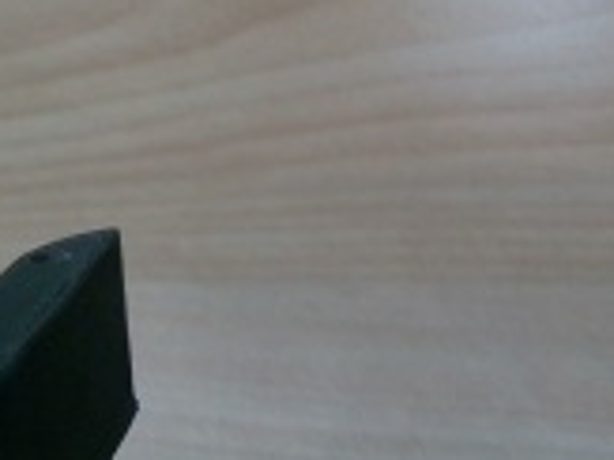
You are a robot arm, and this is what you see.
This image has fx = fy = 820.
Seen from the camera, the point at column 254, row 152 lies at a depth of 17.7 cm.
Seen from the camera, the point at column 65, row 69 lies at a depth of 20.1 cm.
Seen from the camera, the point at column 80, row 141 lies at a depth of 18.7 cm.
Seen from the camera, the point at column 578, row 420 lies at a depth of 13.3 cm.
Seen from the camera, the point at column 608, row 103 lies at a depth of 16.8 cm.
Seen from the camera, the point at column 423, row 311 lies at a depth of 14.9 cm.
